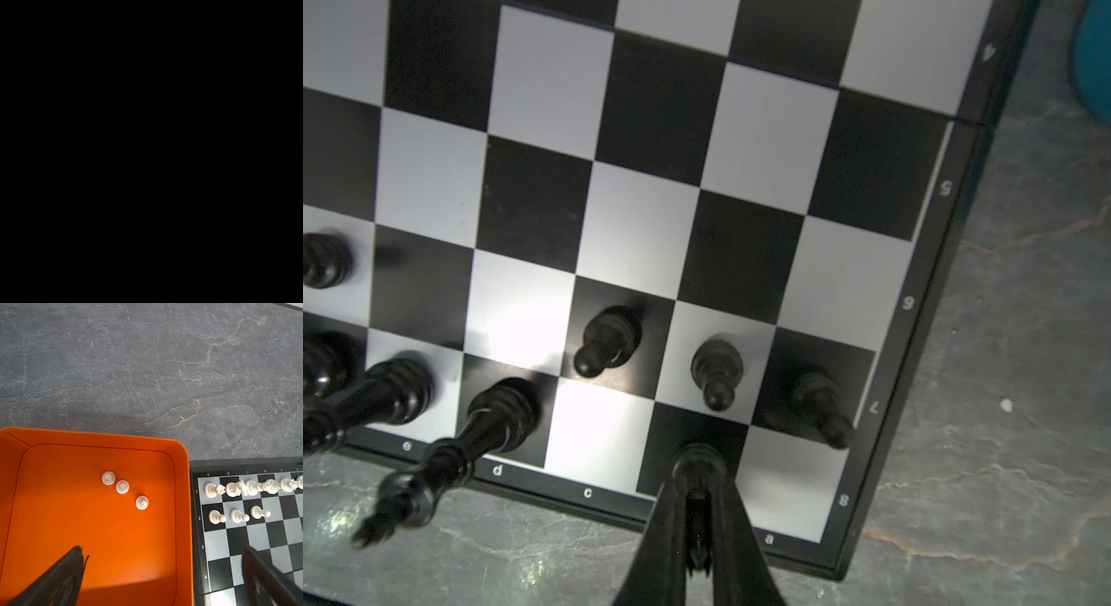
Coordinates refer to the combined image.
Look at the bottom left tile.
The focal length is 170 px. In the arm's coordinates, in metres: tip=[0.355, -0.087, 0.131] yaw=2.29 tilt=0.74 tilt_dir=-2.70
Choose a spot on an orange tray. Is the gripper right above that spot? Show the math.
Orange tray: pixel (1, 487)
Spot straight below the gripper: (137, 526)
Gap right in the picture ≈ -0.133 m
Gap up in the picture ≈ 0.039 m
Picture right, in the arm's axes = (cos(yaw), sin(yaw)) = (cos(2.29), sin(2.29)) = (-0.659, 0.752)
Picture up, in the arm's axes = (-sin(yaw), cos(yaw)) = (-0.752, -0.659)
Move = gap right × picture right + gap up × picture up = -0.133 × (-0.659, 0.752) + 0.039 × (-0.752, -0.659) = (0.058, -0.126) m
Target = tip + move = (0.355, -0.087) + (0.058, -0.126) = (0.413, -0.213) m
Distance to move = √(0.058² + (-0.126)²) = 0.139 m
Lined up (within 0.02 m)? 0.139 ≥ 0.02, so no
